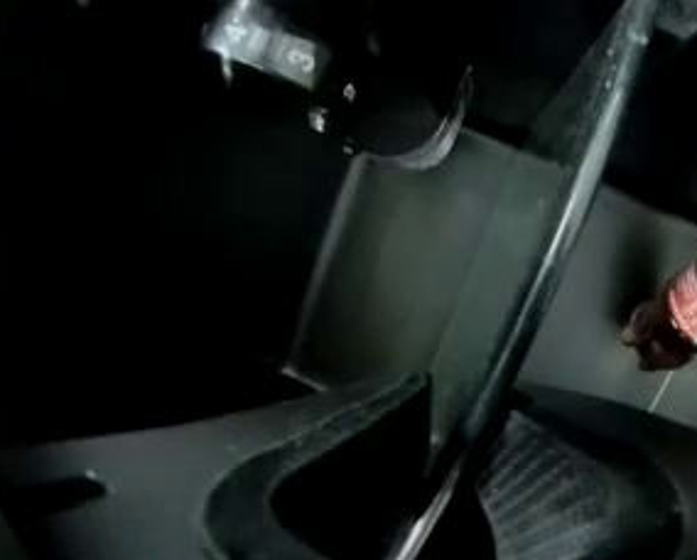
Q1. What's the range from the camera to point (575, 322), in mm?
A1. Around 289 millimetres.

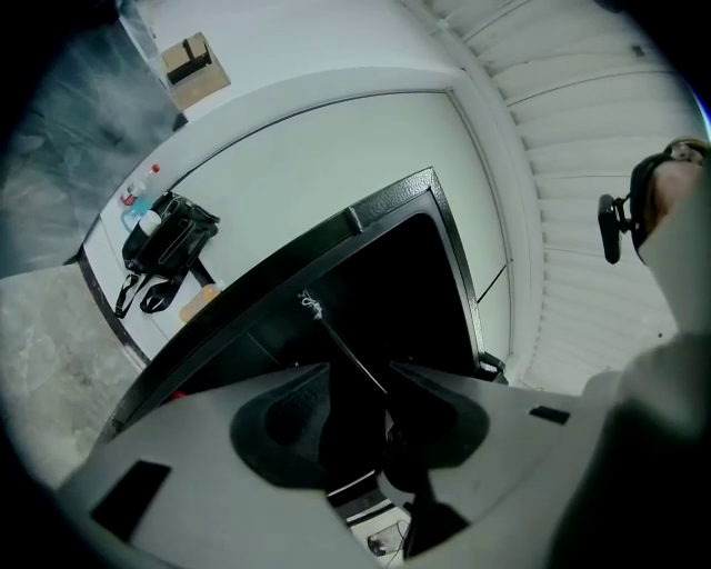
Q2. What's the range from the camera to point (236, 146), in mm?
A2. Around 529 millimetres.

